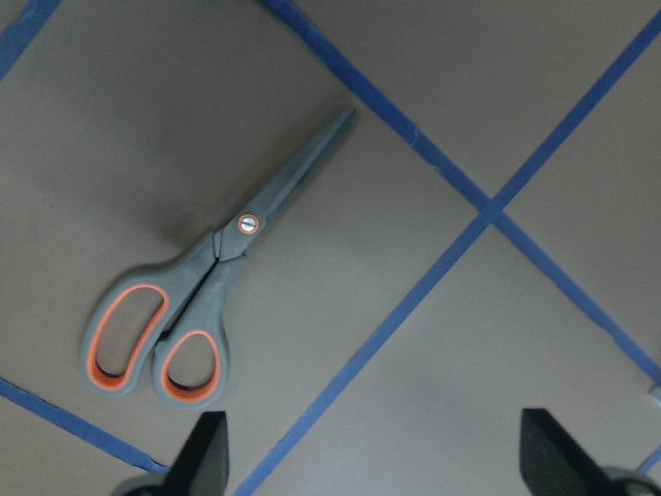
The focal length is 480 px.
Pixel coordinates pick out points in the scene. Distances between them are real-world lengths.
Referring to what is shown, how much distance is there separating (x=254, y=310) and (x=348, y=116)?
11.7 centimetres

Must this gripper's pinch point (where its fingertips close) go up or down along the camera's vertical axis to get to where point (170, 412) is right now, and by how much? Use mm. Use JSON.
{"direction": "down", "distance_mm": 36}

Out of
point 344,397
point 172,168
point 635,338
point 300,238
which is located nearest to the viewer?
point 172,168

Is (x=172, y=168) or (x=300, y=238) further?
(x=300, y=238)

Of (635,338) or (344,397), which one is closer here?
(344,397)

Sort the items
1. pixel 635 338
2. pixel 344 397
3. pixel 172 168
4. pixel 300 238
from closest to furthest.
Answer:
pixel 172 168 < pixel 300 238 < pixel 344 397 < pixel 635 338

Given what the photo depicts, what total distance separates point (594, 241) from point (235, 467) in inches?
10.26

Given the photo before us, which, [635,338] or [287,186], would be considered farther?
[635,338]

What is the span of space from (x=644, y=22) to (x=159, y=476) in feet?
1.229

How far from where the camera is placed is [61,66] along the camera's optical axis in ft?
0.720

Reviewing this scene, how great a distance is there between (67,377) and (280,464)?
0.437ft

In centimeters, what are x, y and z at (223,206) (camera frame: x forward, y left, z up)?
(24.9, 5.8, 2.1)

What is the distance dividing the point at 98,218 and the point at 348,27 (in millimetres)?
157

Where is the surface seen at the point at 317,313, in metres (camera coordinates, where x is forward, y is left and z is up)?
(0.274, 0.010, -0.038)

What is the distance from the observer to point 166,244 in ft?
0.816

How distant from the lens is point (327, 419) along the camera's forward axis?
0.964 ft

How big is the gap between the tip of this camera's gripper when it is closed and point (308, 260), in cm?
12.0

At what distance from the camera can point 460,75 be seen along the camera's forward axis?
0.837 ft

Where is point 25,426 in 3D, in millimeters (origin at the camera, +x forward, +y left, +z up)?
(258, 168, -97)

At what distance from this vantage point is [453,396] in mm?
307

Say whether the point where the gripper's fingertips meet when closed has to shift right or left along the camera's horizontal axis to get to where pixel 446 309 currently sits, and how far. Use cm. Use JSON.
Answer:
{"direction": "right", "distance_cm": 5.6}

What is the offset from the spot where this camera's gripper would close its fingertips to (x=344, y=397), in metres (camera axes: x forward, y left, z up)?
(0.132, 0.006, -0.033)

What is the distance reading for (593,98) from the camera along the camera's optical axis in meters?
0.272

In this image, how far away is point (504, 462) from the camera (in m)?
0.329

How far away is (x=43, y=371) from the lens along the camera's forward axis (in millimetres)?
253

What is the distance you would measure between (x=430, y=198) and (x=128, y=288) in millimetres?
167

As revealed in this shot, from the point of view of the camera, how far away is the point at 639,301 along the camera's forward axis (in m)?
0.316
